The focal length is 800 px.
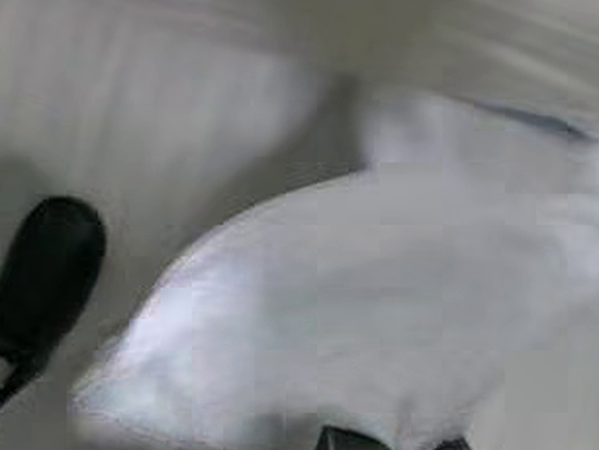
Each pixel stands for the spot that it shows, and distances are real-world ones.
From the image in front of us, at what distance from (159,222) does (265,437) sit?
53.5cm

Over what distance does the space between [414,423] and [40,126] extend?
1.903 feet

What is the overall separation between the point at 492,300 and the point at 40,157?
0.563 metres

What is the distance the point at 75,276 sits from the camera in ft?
2.029

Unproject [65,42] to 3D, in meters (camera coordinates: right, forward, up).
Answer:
(-0.174, 0.614, 0.135)

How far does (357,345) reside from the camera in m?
0.108

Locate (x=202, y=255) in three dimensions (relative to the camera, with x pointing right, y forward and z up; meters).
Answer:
(-0.014, 0.114, -0.004)

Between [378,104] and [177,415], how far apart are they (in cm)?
51.3

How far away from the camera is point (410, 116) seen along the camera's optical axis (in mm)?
600

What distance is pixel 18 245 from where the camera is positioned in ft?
2.052

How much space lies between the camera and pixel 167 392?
10.9 cm

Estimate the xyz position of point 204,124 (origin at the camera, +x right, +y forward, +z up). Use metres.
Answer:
(-0.071, 0.614, 0.075)

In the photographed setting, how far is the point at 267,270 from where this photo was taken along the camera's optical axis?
0.112 metres

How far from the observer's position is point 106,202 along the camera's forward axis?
630 mm

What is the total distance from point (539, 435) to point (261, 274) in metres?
0.612

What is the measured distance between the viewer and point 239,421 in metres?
0.104

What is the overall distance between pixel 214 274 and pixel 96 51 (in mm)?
535

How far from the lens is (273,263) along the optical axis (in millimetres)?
112
